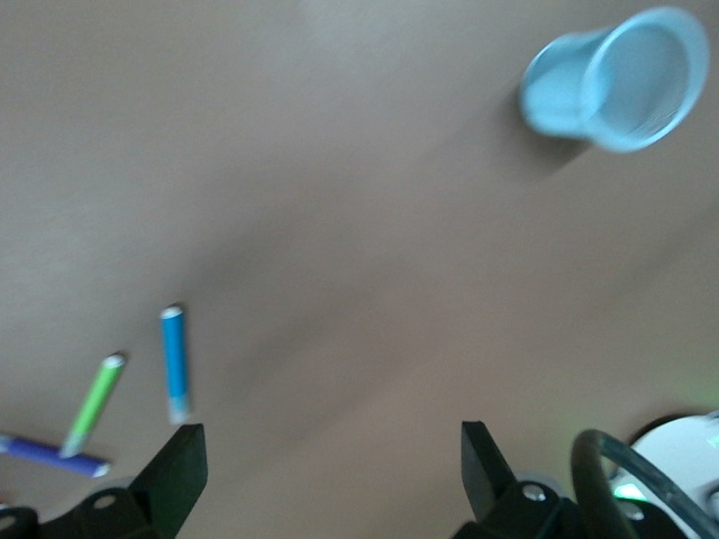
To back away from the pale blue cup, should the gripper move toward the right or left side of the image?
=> Left
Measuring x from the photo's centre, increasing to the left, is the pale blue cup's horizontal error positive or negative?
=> Negative
